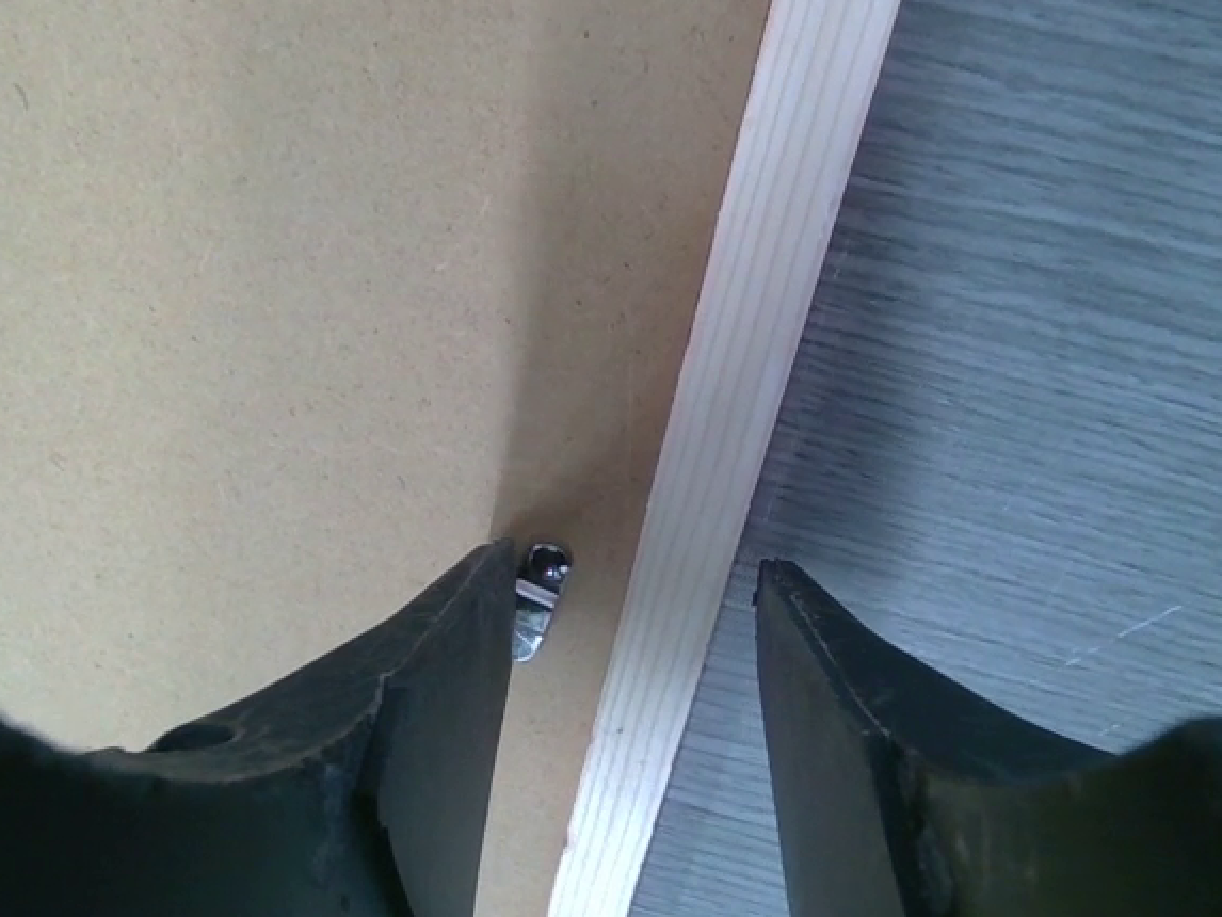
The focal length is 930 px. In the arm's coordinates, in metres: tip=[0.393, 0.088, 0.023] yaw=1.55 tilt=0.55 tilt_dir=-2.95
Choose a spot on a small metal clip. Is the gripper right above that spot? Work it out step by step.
Small metal clip: at (542, 576)
Spot straight below the gripper: (632, 572)
Offset right in the image ~ -0.015 m
Offset up in the image ~ -0.002 m
Image right, in the arm's axes = (cos(yaw), sin(yaw)) = (cos(1.55), sin(1.55)) = (0.021, 1.000)
Image up, in the arm's axes = (-sin(yaw), cos(yaw)) = (-1.000, 0.021)
Move = offset right * image right + offset up * image up = -0.015 * (0.021, 1.000) + (-0.002) * (-1.000, 0.021) = (0.002, -0.015) m
Target = tip + move = (0.393, 0.088) + (0.002, -0.015) = (0.395, 0.073) m
Distance to move = sqrt(0.002**2 + (-0.015)**2) = 0.015 m
Lined up (within 0.02 m)? 0.015 < 0.02, so yes
